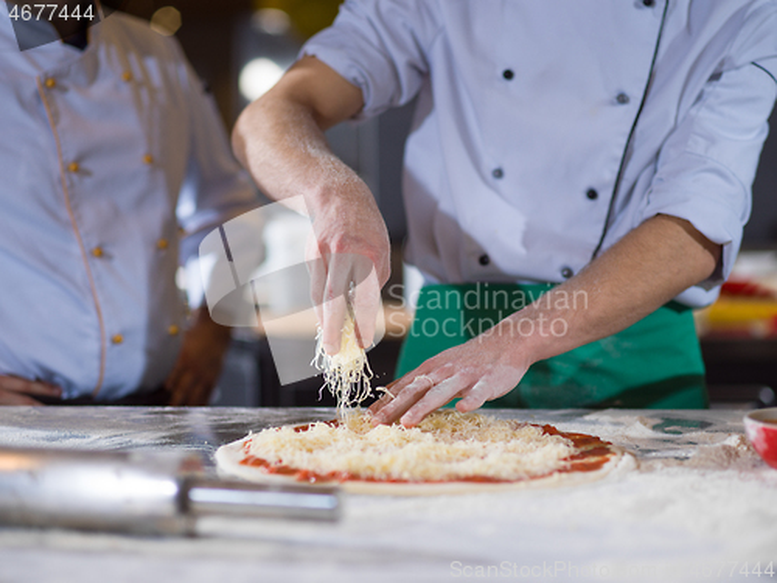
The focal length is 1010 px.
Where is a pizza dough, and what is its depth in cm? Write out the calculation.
Location: (421, 454)
Edge pixels: (216, 454), (620, 454)
Apparent size = 620 − 216 = 404 px
Actual size ≈ 32.1 cm
Depth = focal length × actual size ÷ apparent size = 1010 × 32.1 ÷ 404 = 80.2 cm
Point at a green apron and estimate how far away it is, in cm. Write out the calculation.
Location: (580, 370)
Edge pixels: (415, 321), (704, 383)
Apparent size = √((704 − 415)² + (383 − 321)²) = 296 px
Actual size ≈ 30.7 cm
Depth = focal length × actual size ÷ apparent size = 1010 × 30.7 ÷ 296 = 104.8 cm
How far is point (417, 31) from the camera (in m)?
1.08
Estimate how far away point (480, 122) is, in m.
1.06
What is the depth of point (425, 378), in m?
0.86
